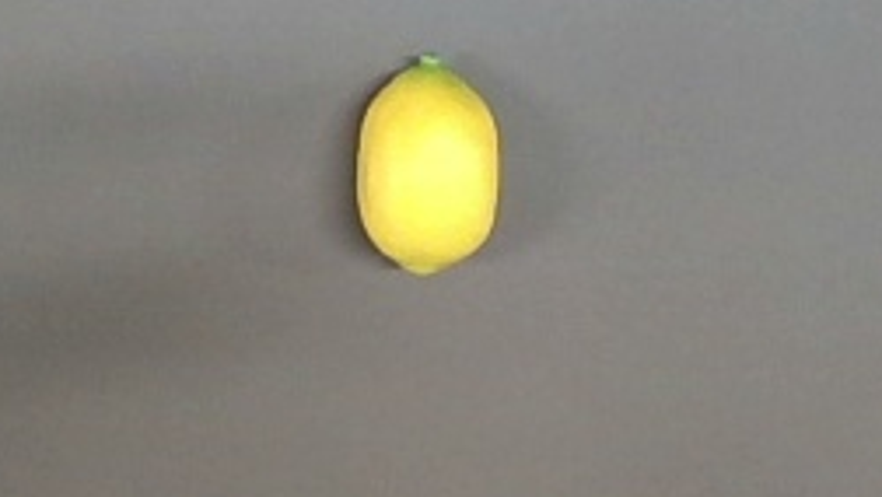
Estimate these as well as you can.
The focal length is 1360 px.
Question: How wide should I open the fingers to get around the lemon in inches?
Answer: Somewhere near 2.3 in.

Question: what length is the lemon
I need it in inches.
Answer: Approximately 3.5 in.

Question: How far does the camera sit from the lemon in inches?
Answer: I'd estimate 21.7 in.

